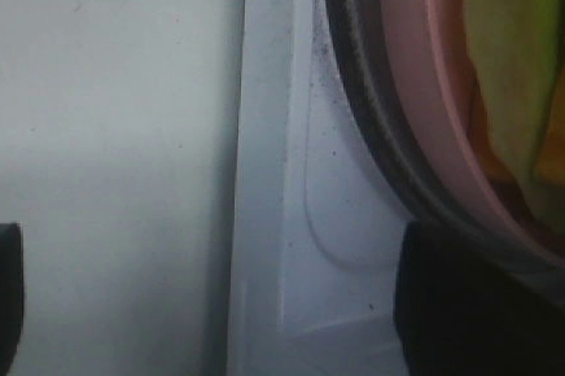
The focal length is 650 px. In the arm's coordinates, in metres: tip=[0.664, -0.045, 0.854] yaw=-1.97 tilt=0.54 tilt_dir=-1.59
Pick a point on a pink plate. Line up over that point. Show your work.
Pink plate: pixel (434, 81)
Spot straight below the gripper: (45, 145)
Offset right in the picture ≈ 0.087 m
Offset up in the picture ≈ 0.027 m
Picture right, in the arm's axes = (cos(yaw), sin(yaw)) = (cos(-1.97), sin(-1.97)) = (-0.389, -0.921)
Picture up, in the arm's axes = (-sin(yaw), cos(yaw)) = (0.921, -0.389)
Move = offset right * picture right + offset up * picture up = 0.087 * (-0.389, -0.921) + 0.027 * (0.921, -0.389) = (-0.009, -0.091) m
New position = tip + move = (0.664, -0.045) + (-0.009, -0.091) = (0.655, -0.136) m
Length of the move = sqrt((-0.009)^2 + (-0.091)^2) = 0.091 m
Lined up before the move (within 0.02 m)? 0.091 >= 0.02, so no
